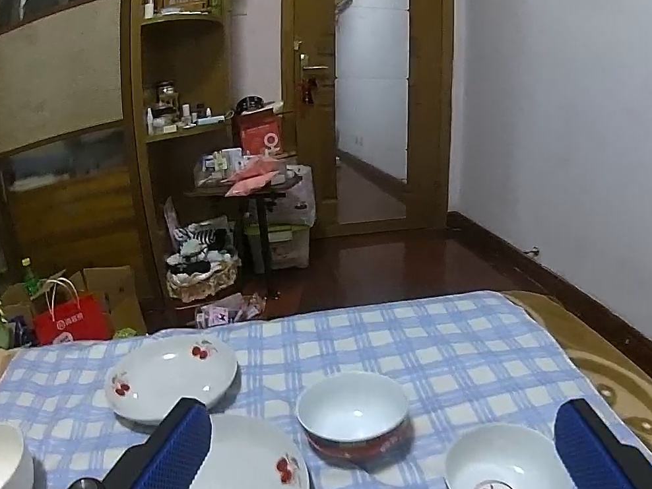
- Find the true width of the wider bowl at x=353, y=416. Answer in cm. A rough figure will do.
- 11 cm
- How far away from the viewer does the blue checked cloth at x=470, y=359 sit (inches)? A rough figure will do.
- 20 in
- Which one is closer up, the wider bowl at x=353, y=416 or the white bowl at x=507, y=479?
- the white bowl
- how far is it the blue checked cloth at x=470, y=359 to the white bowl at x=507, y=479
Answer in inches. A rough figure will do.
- 7 in
